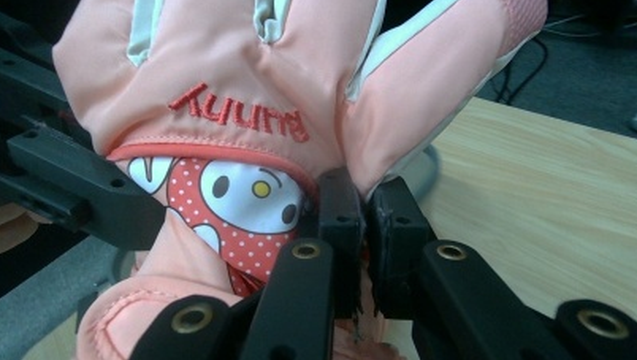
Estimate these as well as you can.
Range to pixel [591, 75]?
1. 131.2 centimeters
2. 90.7 centimeters
-> 1
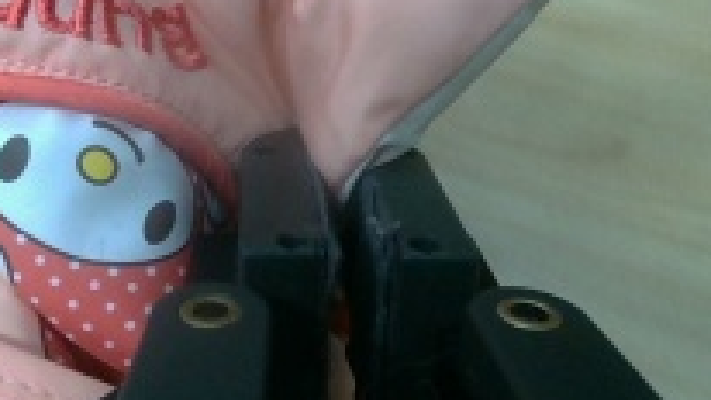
Range to pixel [157, 246]?
1. 4.3 centimeters
2. 9.1 centimeters
3. 18.9 centimeters
-> 2
